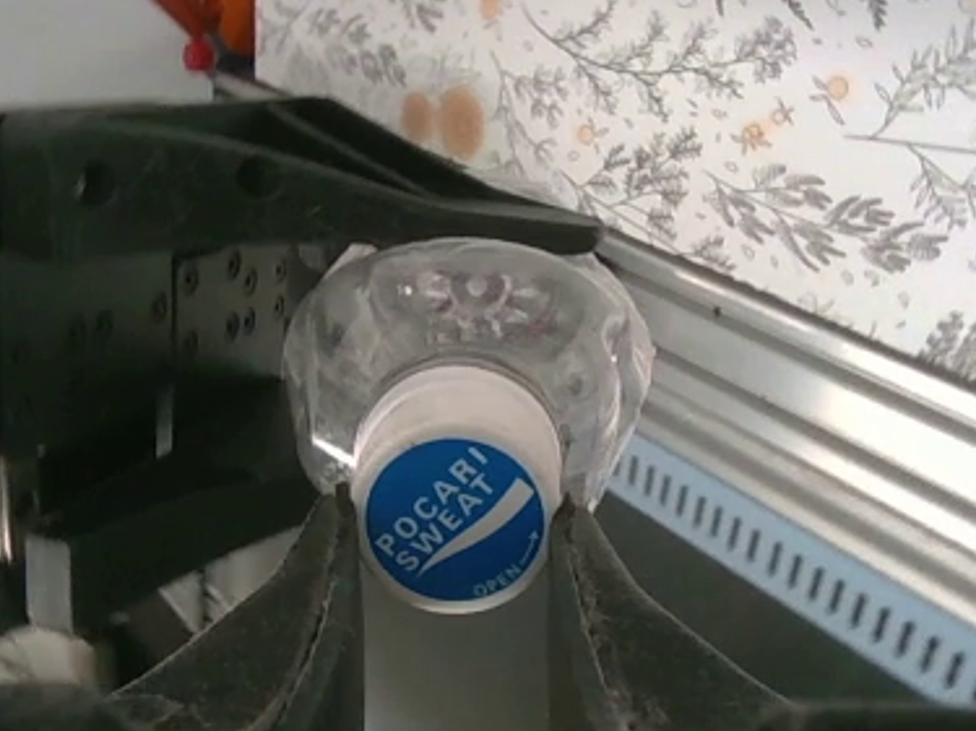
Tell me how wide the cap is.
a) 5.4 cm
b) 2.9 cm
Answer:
b
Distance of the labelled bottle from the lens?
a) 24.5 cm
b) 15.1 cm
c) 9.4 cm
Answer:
b
